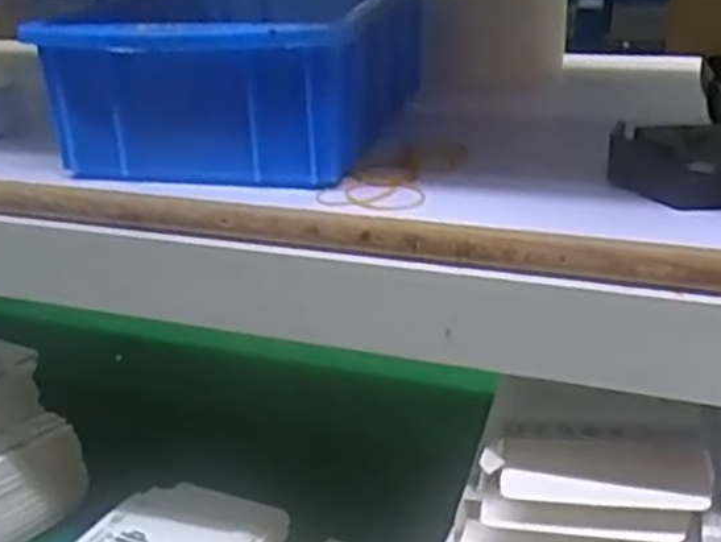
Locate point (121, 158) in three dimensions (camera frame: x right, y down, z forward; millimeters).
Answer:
(-97, -46, 373)

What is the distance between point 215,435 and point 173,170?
0.554 m

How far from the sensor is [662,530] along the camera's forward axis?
1.135 ft

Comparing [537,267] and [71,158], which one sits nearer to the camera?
[537,267]

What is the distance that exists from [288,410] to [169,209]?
55.7 cm

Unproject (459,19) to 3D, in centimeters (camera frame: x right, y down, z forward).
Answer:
(5.4, -13.9, 51.6)

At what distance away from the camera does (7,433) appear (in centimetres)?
53.1

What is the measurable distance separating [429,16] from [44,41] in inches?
8.74

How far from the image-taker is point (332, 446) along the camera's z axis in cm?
88.6

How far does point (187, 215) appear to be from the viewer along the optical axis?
36.0cm

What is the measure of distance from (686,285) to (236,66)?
0.174 metres

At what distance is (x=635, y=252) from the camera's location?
30.2 centimetres

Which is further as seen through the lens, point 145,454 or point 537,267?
point 145,454

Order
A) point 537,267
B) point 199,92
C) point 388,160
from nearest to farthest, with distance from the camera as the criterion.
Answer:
point 537,267, point 199,92, point 388,160

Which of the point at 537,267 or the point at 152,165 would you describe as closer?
the point at 537,267

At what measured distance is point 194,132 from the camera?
363 mm

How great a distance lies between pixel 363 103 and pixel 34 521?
0.305m

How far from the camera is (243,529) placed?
18.66 inches

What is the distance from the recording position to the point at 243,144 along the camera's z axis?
14.10 inches

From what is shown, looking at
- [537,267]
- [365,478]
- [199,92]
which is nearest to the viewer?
[537,267]

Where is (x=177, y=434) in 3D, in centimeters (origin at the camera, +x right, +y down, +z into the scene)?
(-17.4, 15.5, 87.0)

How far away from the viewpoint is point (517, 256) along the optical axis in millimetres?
317

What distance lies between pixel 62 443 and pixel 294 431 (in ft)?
1.319
